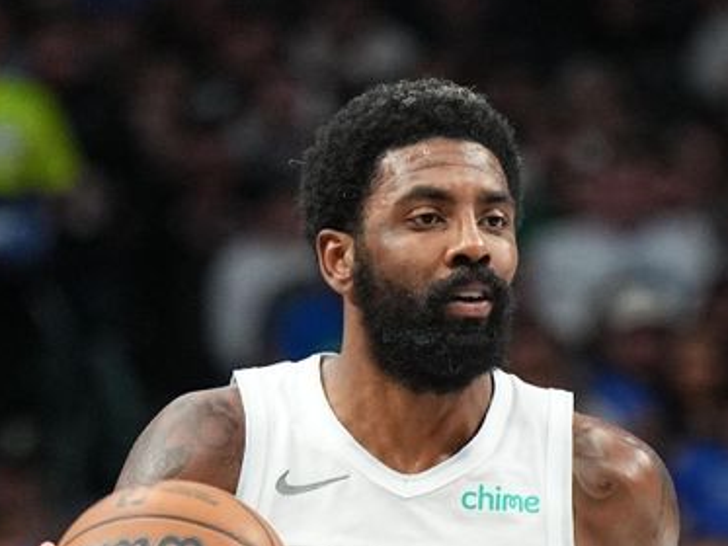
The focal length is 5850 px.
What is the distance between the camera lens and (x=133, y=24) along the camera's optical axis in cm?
2304

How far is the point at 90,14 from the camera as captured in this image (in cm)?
2322

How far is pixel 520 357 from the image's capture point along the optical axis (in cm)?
1879

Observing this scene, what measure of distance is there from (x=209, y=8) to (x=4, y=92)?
2.47 meters

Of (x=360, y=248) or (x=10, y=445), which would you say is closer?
(x=360, y=248)

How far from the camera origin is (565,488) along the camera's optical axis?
8.56 m

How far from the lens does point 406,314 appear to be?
8.43 meters

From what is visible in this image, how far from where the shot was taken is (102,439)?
20330 mm

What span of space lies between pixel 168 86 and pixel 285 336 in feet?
7.39

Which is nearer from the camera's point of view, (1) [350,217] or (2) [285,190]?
(1) [350,217]

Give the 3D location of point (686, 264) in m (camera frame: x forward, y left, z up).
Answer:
(20.95, -1.15, 0.03)

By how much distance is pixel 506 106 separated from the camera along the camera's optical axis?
22.5m

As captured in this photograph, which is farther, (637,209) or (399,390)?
(637,209)

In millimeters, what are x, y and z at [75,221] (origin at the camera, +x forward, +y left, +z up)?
(21250, 1048, 188)

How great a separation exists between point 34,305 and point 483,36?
3682 mm

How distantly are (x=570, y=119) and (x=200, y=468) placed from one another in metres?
14.1

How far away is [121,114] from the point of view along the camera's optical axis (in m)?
21.9

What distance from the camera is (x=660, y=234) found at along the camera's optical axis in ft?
69.1

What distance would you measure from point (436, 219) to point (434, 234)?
1.3 inches

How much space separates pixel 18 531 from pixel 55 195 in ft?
11.4

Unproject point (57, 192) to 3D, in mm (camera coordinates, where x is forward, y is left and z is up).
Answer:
(20971, 1097, 290)
